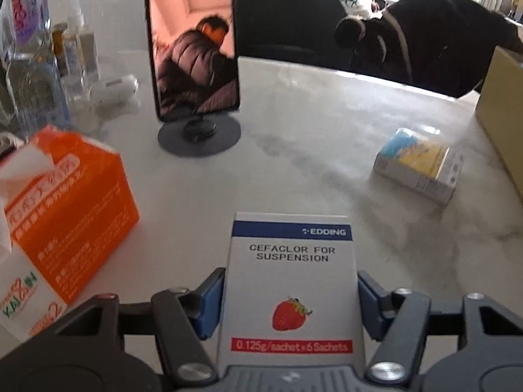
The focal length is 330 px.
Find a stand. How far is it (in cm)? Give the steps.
Position in the image: (204, 136)
Opposite edges: (158, 142), (241, 130)
Span in pixels = sqrt((241 - 158)**2 + (142 - 130)**2) = 84 px
Physical span ~ 8.6 cm
Distance = focal length * physical span / span in pixels = 330 * 8.6 / 84 = 33.8 cm
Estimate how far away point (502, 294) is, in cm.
21.4
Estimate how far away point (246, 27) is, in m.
1.007
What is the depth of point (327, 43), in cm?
102.6
